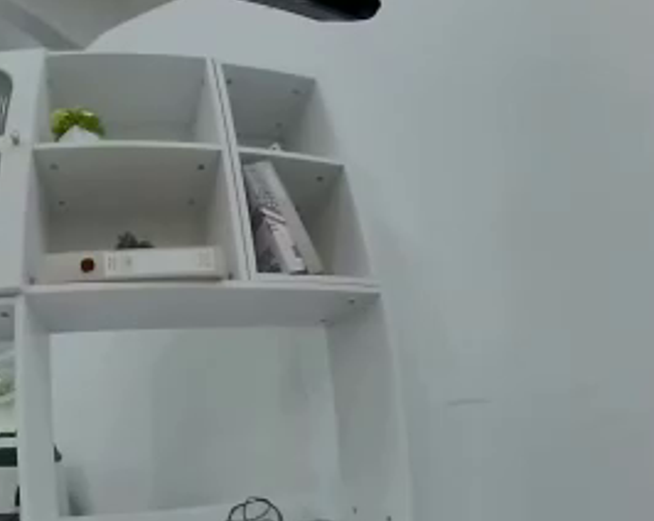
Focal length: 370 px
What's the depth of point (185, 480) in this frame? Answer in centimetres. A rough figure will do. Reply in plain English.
Measured from the camera, point (185, 480) is 94 cm away.
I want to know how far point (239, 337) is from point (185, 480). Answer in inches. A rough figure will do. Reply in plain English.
The 3D distance between point (239, 337) and point (185, 480) comes to 19 in.
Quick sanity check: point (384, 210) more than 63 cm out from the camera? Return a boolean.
true
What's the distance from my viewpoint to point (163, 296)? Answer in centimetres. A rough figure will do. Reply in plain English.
Point (163, 296) lies at roughly 61 cm from the camera.
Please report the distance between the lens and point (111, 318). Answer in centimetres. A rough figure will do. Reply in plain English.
From the viewpoint of this photo, point (111, 318) is 63 cm away.
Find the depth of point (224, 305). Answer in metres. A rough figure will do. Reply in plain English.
From the lens, point (224, 305) is about 0.70 m away.
